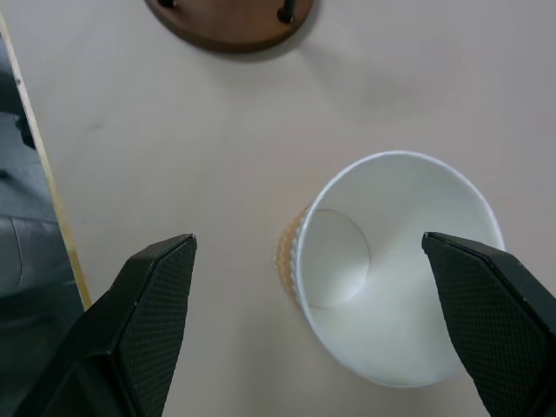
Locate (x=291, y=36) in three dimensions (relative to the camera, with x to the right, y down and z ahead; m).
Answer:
(0.011, -0.105, 0.209)

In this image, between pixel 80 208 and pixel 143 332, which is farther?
pixel 80 208

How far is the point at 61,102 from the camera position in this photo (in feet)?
0.59

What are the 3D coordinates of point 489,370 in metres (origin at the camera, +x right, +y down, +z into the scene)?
(0.045, 0.034, 0.071)

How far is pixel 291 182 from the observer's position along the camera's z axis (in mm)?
198

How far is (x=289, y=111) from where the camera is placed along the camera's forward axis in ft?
0.67

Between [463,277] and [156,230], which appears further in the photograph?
[156,230]

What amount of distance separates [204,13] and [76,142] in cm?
9.9

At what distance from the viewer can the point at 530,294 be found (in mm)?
66

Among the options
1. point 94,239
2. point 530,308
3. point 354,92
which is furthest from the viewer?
point 354,92

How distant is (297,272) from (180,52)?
15.0 centimetres

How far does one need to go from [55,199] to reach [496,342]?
0.19 m

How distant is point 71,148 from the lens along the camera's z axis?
0.585 ft

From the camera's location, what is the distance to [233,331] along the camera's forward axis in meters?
0.18

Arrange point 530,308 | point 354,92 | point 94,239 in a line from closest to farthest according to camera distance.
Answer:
point 530,308, point 94,239, point 354,92

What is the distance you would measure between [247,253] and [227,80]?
100 mm

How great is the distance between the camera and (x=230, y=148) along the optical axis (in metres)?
0.19

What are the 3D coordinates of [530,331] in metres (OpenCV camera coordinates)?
(0.046, 0.022, 0.061)

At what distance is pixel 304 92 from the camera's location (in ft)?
0.68

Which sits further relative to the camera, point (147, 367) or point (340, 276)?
point (340, 276)

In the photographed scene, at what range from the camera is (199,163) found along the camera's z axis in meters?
0.19

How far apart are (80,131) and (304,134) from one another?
0.12 m
